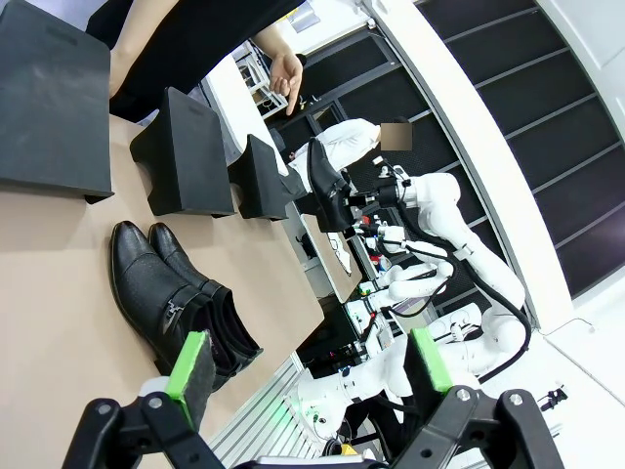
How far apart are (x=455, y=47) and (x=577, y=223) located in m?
2.603

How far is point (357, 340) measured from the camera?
2.036 m

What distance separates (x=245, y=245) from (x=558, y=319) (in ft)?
13.325

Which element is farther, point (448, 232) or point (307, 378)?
point (307, 378)

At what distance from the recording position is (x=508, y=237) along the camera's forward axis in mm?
3596

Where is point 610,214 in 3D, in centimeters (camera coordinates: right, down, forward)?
(365.0, -31.0, 321.5)

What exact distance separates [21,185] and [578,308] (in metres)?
4.647

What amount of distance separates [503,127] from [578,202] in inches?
50.98

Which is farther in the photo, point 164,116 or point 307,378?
point 307,378

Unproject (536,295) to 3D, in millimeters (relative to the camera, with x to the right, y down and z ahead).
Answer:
(2595, 644, 3495)

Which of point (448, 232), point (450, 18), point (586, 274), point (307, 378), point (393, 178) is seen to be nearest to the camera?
point (448, 232)

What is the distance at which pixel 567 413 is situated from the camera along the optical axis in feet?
6.635

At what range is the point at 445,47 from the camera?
12.220ft

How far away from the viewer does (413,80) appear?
3969 millimetres

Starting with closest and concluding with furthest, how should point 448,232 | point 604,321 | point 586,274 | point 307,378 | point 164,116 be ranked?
point 164,116 → point 448,232 → point 307,378 → point 604,321 → point 586,274

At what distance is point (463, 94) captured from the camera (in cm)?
368.4

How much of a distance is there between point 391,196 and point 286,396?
653 millimetres

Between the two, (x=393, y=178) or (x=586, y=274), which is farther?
(x=586, y=274)

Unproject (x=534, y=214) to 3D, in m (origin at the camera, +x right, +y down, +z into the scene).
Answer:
(2.550, -0.290, 3.504)

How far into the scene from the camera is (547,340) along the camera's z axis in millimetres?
3164

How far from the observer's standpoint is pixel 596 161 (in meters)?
3.245

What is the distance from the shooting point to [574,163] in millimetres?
3346

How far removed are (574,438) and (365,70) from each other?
4.481 m
